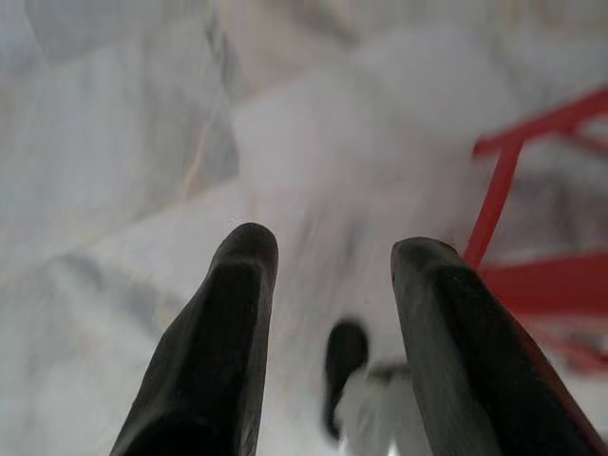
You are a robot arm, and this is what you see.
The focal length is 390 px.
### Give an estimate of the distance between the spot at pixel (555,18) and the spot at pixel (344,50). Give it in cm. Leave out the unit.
48.3

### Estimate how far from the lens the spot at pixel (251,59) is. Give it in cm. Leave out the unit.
72.6

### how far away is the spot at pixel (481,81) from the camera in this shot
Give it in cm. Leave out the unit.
82.0

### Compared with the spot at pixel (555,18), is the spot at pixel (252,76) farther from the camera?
no

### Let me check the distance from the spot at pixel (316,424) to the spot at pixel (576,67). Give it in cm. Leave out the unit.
90.2

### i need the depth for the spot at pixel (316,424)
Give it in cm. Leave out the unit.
64.2

